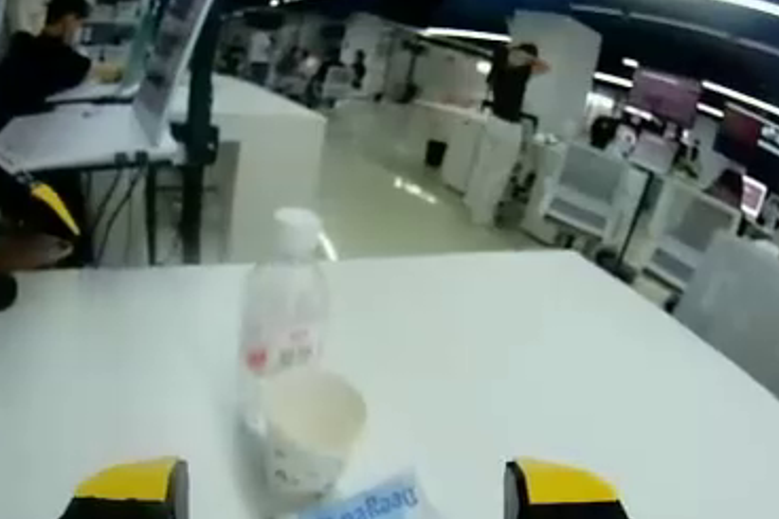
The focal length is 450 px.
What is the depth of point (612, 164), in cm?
227.0
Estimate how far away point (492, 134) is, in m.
3.354
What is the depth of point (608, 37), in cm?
423.2
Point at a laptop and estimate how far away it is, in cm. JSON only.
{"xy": [83, 134], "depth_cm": 53.1}
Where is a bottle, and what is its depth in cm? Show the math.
Location: (284, 314)
Opposite edges: (242, 315), (326, 322)
Span in pixels = √((326 - 242)² + (322 - 315)²) = 84 px
Real span ≈ 5.7 cm
Depth = focal length × real span / span in pixels = 450 × 5.7 / 84 = 30.5 cm
